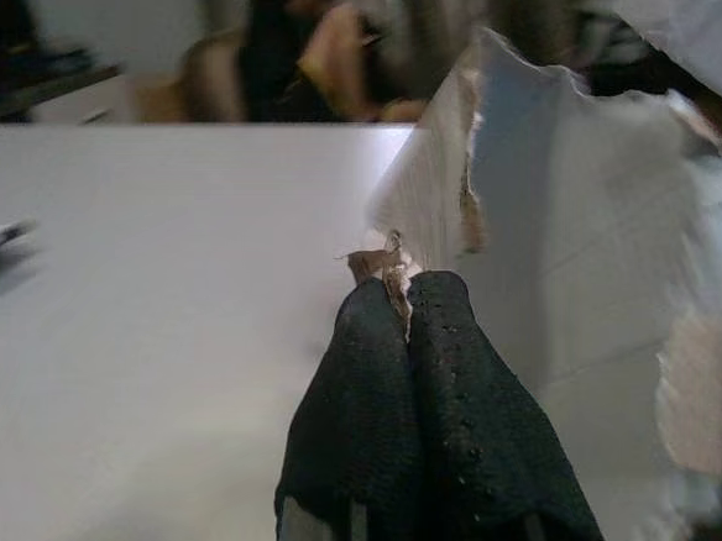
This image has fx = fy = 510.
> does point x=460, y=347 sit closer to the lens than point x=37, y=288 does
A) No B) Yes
B)
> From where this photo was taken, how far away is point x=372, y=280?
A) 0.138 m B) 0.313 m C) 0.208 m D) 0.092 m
D)
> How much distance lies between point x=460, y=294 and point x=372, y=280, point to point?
0.018 m
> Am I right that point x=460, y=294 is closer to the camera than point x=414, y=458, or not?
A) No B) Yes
A)
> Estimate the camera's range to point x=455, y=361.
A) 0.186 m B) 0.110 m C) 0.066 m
C)
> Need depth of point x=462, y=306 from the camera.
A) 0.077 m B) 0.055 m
A)
